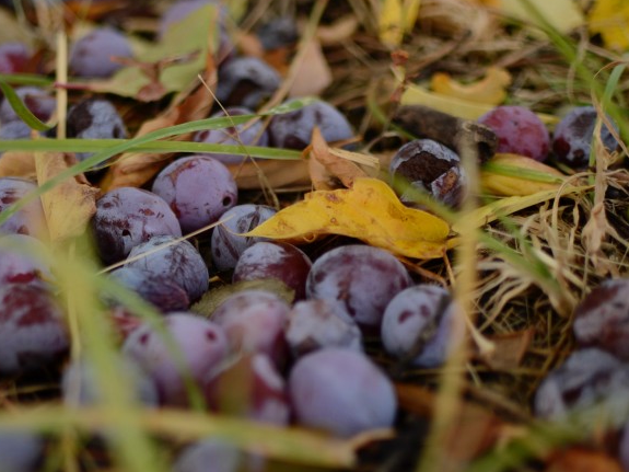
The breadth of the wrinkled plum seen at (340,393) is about 3.6 cm.
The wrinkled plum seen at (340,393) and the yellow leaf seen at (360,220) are 10.8 cm apart.
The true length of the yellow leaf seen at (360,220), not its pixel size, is 8.1 cm.
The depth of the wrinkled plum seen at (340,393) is 39.1 cm.
